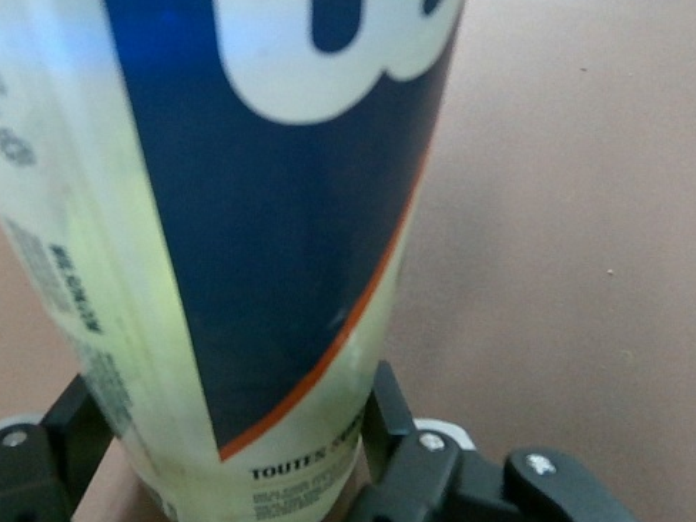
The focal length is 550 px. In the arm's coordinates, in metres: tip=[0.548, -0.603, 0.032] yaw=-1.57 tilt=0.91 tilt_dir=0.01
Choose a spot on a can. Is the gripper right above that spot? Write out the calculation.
Can: at (178, 50)
Where the gripper would land: (246, 449)
Gap right in the image ≈ 0.004 m
Gap up in the image ≈ -0.026 m (as if seen from straight overhead; perspective puts the point's pixel above the landing spot)
Image right, in the arm's axes = (cos(yaw), sin(yaw)) = (cos(-1.57), sin(-1.57)) = (0.001, -1.000)
Image up, in the arm's axes = (-sin(yaw), cos(yaw)) = (1.000, 0.001)
Move = gap right × image right + gap up × image up = 0.004 × (0.001, -1.000) + (-0.026) × (1.000, 0.001) = (-0.026, -0.004) m
Target = tip + move = (0.548, -0.603) + (-0.026, -0.004) = (0.522, -0.607) m
Length of the move = √((-0.026)² + (-0.004)²) = 0.026 m
Lined up (within 0.02 m)? 0.026 ≥ 0.02, so no
